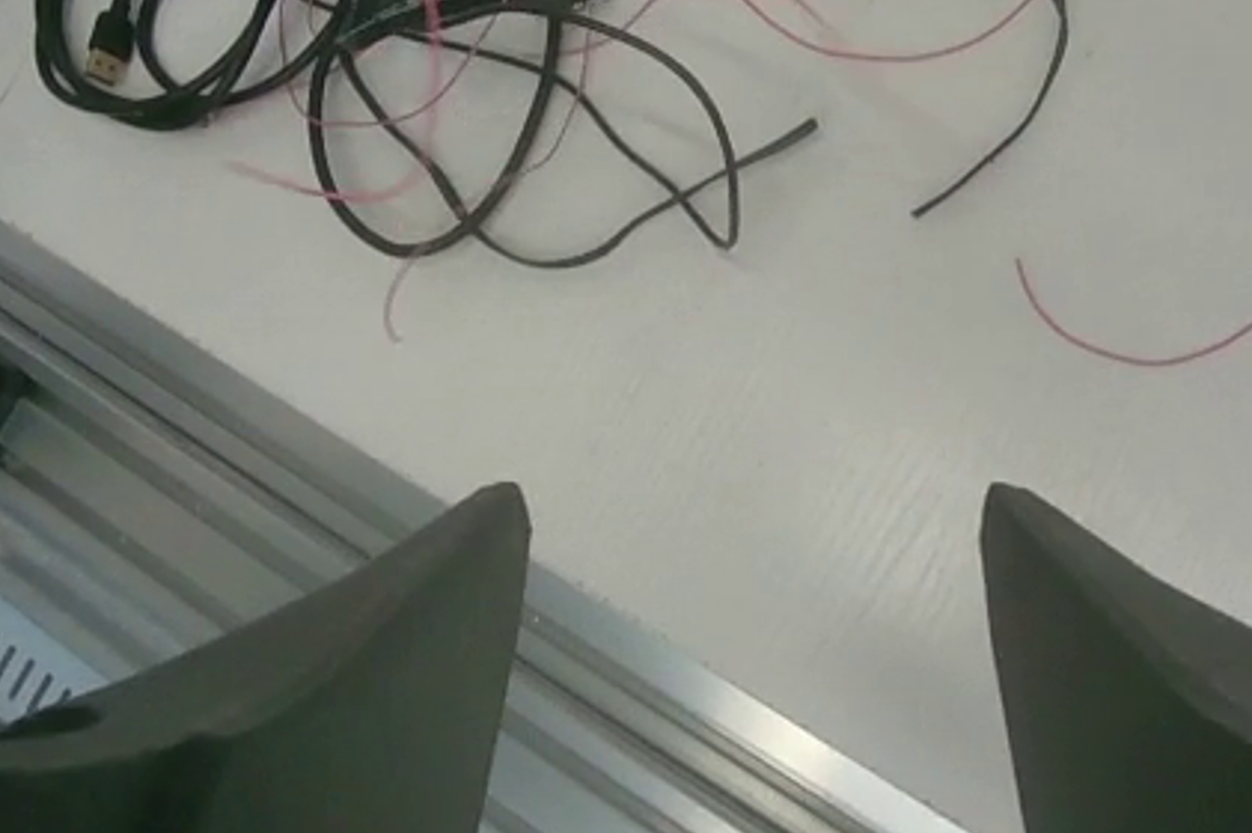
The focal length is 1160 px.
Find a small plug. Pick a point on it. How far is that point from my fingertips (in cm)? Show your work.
Where the fingertips would meet: pixel (745, 515), depth ≈ 14.9 cm
Small plug: pixel (114, 37), depth ≈ 50.8 cm
Ahead = object depth − fingertip depth = 50.8 − 14.9 = 35.9 cm
Right of the fingertips ≈ -28.2 cm
Down from the fingertips ≈ -16.8 cm
Distance = √(ahead² + right² + down²) = √(35.9² + (-28.2)² + (-16.8)²) = 48.6 cm
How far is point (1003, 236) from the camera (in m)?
0.415
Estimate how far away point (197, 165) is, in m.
0.494
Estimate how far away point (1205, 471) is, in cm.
38.5
